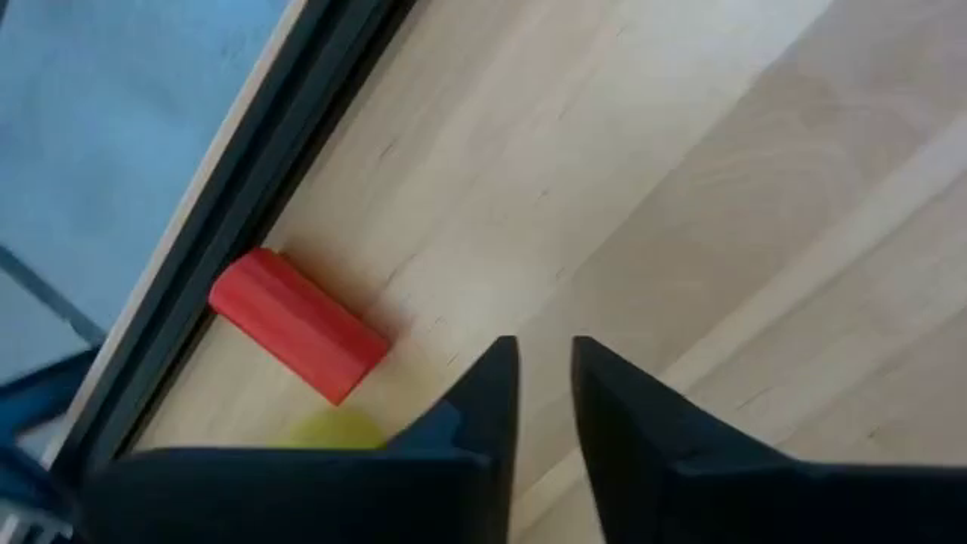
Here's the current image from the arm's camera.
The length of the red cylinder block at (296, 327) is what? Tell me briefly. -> It's 63 millimeters long.
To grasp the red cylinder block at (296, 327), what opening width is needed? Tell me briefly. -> The red cylinder block at (296, 327): about 31 millimeters.
